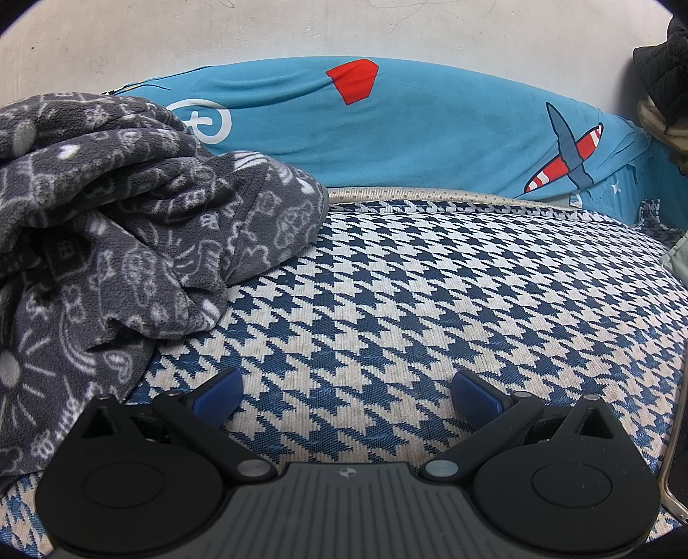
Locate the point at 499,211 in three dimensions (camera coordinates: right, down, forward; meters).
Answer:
(0.180, -0.103, 0.341)

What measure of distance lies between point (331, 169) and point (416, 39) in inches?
10.42

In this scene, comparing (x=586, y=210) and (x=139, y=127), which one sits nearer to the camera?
(x=139, y=127)

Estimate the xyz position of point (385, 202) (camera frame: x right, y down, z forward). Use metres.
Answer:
(0.039, -0.099, 0.320)

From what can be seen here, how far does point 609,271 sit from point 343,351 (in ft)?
0.859

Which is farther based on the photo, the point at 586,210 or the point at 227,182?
the point at 586,210

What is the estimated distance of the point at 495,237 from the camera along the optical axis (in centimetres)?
26.6

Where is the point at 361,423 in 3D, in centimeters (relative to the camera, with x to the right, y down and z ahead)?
(0.6, 5.5, 13.3)

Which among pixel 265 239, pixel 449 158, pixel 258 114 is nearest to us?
pixel 265 239

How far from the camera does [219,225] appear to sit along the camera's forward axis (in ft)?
0.583

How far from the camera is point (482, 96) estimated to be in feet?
1.130

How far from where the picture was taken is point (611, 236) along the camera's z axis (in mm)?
294

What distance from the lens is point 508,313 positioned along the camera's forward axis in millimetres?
185

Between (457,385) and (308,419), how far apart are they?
0.066 meters

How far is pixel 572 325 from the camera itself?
0.571 feet

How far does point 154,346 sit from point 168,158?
11.1cm

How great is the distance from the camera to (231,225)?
182mm

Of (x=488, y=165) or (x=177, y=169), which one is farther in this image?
(x=488, y=165)

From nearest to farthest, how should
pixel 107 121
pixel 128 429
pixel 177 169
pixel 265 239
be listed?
pixel 128 429, pixel 107 121, pixel 177 169, pixel 265 239

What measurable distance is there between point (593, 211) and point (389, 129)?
33.3cm

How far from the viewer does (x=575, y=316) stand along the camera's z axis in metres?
0.181

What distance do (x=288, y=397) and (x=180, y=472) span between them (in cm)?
9.5

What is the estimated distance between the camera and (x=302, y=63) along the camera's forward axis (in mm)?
312
